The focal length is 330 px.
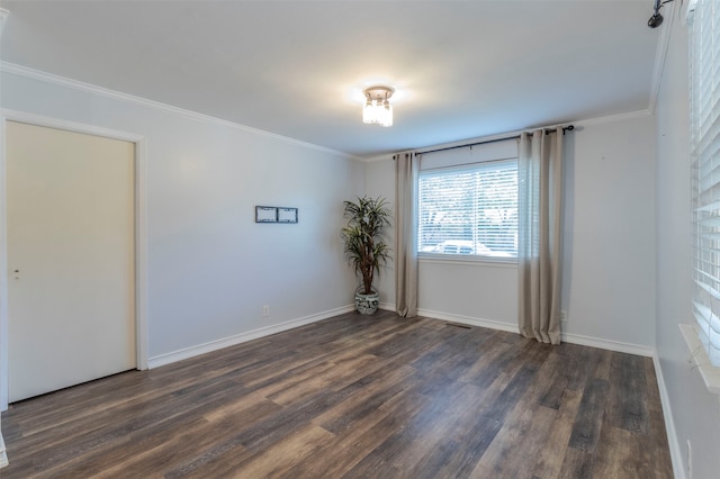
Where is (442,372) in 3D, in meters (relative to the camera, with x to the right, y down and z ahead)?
(0.77, 1.24, 3.04)

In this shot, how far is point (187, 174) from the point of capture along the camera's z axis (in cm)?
340

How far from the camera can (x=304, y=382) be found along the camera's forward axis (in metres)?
2.85

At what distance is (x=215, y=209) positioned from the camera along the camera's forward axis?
3.63m

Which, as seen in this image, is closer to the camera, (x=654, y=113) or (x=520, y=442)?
(x=520, y=442)

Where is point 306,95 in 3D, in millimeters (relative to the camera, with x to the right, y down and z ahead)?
(-477, -1292, 2928)

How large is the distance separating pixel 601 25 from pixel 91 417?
13.8ft

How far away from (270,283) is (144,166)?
1896 mm

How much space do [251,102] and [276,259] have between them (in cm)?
193

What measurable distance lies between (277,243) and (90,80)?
7.81 ft

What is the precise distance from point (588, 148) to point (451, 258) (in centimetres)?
208

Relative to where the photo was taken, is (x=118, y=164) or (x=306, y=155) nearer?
(x=118, y=164)

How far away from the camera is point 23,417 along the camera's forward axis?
7.57 ft

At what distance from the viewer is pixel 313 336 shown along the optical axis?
408cm

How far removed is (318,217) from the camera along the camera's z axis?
4.85 meters

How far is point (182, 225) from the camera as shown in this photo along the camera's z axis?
133 inches

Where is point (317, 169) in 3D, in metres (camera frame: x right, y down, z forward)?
(-0.62, -1.03, 4.82)

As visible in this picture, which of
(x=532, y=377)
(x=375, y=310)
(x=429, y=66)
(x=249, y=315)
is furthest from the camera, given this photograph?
(x=375, y=310)

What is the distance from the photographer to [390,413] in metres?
2.37

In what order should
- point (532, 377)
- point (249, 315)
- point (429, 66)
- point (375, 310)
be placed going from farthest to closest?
point (375, 310)
point (249, 315)
point (532, 377)
point (429, 66)

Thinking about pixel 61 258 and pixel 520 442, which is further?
pixel 61 258

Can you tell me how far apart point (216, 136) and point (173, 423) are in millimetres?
2786

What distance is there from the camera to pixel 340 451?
196cm
